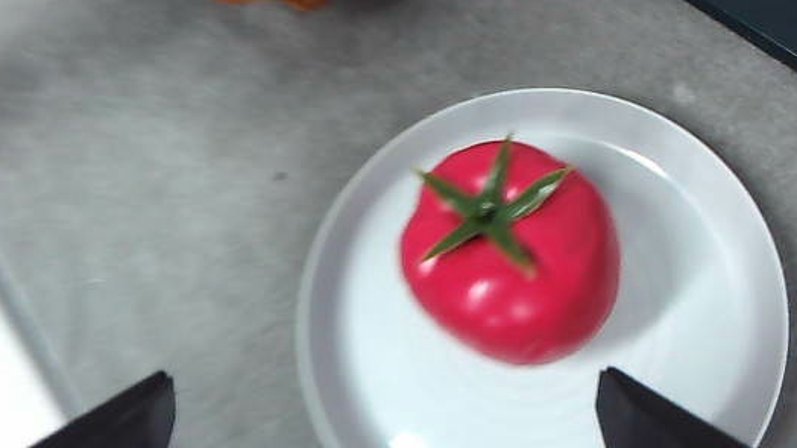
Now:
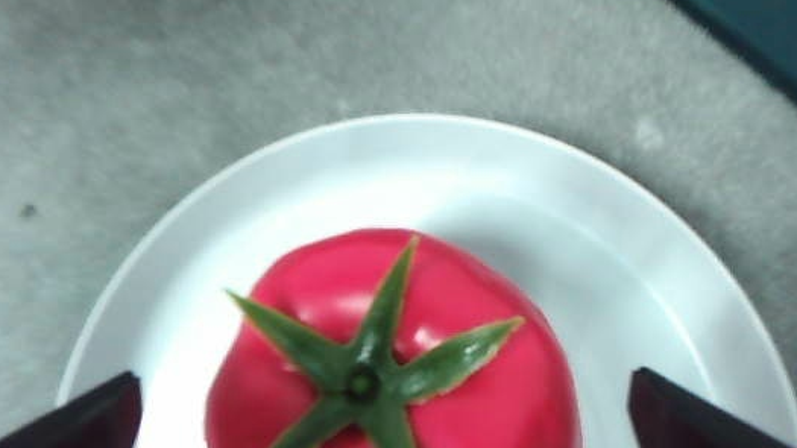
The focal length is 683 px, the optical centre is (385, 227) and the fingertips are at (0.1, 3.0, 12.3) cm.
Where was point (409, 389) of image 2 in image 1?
[512, 214]
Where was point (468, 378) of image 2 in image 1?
[543, 203]
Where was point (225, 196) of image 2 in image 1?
[402, 151]
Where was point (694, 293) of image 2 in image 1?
[711, 190]
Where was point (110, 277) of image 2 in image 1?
[333, 203]
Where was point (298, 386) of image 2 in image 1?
[450, 218]
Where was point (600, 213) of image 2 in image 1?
[649, 145]
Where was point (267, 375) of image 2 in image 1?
[433, 217]
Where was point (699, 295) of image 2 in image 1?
[714, 191]
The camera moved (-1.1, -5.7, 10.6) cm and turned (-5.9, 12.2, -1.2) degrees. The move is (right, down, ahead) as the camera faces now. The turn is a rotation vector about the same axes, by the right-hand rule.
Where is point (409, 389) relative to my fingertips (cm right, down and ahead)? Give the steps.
Match in image 1: (512, 214)
Lens distortion: small
Corrected for the turn = (512, 214) rotated by (5.9, -12.2, 1.2) degrees = (366, 145)
Parallax in y = 145 − 389 = -244 px
Pixels from centre = 145 − 227 = -82 px
Depth = (focal length × move down − pixels from centre × move ahead) / parallax = (683 × (-5.7) − (-82) × 10.6) / (-244) = (-3893.1 − (-869.2)) / (-244) = -3023.9 / (-244) = 12.4 cm
Right of the camera = (x − centre x) × depth / focal length = (409 − 385) × 12.4 / 683 = 0.4 cm
Down from the camera = (y − centre y) × depth / focal length = (389 − 227) × 12.4 / 683 = 2.9 cm
From the fingertips = (right, down, depth) − fingertips = (0.4, 2.9, 12.4) − (0.1, 3.0, 12.3) = (0.3, -0.1, 0.1) cm
Between the fingers? yes
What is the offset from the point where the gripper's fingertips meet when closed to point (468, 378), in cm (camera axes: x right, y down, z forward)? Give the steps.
Match in image 1: (543, 203)
Lens distortion: small
Corrected for the turn = (543, 203) rotated by (5.9, -12.2, 1.2) degrees = (397, 135)
Parallax in y = 135 − 378 = -243 px
Pixels from centre = 135 − 227 = -92 px
Depth = (focal length × move down − pixels from centre × move ahead) / parallax = (683 × (-5.7) − (-92) × 10.6) / (-243) = (-3893.1 − (-975.2)) / (-243) = -2917.9 / (-243) = 12.0 cm
Right of the camera = (x − centre x) × depth / focal length = (468 − 385) × 12.0 / 683 = 1.5 cm
Down from the camera = (y − centre y) × depth / focal length = (378 − 227) × 12.0 / 683 = 2.7 cm
From the fingertips = (right, down, depth) − fingertips = (1.5, 2.7, 12.0) − (0.1, 3.0, 12.3) = (1.4, -0.3, -0.3) cm
Between the fingers? yes
